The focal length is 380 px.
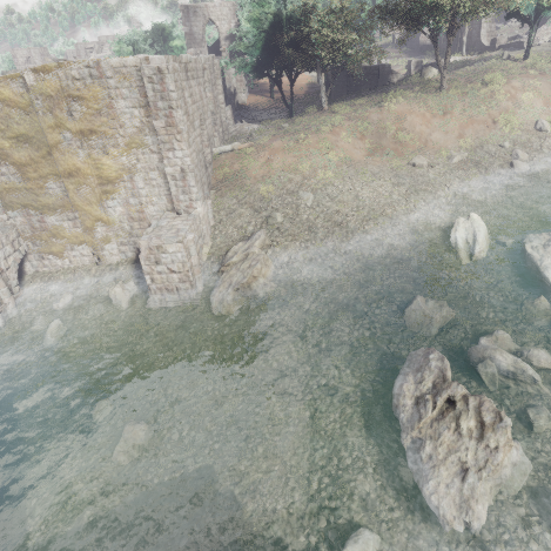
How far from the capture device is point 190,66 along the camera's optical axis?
2081cm

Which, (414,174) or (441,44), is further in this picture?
(441,44)

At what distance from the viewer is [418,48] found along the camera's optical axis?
189 feet

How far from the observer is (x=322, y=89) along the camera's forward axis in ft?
98.8

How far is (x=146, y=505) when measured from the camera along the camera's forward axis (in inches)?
432

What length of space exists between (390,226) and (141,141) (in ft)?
42.9

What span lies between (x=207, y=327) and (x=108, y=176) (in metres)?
8.98

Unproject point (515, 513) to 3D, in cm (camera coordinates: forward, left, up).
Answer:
(881, -559, -552)

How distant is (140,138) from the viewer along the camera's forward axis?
57.6ft

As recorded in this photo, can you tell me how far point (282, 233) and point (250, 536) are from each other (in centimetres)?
1357

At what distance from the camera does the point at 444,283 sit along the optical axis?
15.9 meters

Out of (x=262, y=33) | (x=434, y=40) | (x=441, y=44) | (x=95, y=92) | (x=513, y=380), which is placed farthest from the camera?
(x=441, y=44)

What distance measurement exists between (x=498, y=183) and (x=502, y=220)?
429 cm

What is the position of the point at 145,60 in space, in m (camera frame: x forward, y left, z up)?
(15.99, 5.60, 9.32)

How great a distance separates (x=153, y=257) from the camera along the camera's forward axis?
16.7 meters

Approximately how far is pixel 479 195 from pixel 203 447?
19.7 metres

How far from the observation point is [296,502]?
1009cm

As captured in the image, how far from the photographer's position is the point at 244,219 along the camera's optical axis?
21.3 meters

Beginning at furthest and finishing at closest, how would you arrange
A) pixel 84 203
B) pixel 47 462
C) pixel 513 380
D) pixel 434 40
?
pixel 434 40, pixel 84 203, pixel 47 462, pixel 513 380

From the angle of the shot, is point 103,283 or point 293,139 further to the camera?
point 293,139

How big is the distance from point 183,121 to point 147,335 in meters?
9.72

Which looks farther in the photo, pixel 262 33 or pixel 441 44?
pixel 441 44

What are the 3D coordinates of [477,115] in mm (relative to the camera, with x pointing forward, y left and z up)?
(26276, -14983, 11871)
